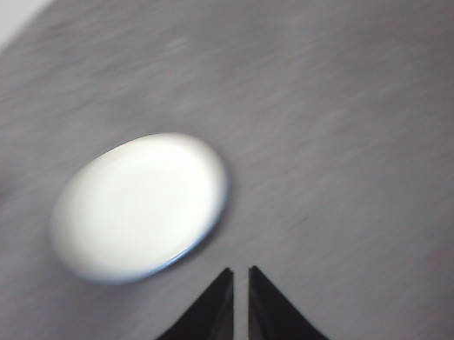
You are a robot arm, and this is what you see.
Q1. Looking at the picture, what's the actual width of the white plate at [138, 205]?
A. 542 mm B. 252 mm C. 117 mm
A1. B

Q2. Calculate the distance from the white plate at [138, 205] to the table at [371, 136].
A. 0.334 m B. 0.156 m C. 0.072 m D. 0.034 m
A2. A

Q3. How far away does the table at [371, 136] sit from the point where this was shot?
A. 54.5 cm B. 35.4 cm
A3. A

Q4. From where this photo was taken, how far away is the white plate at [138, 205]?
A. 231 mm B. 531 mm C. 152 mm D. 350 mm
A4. B

